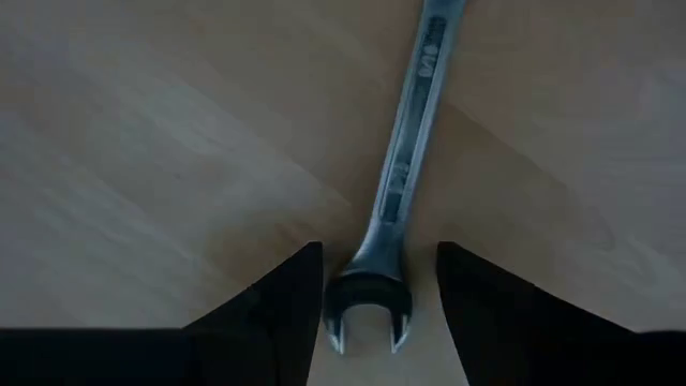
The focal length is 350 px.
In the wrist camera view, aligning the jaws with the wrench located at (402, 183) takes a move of 1 cm to the right and 2 cm up.
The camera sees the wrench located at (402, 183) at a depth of 11 cm.
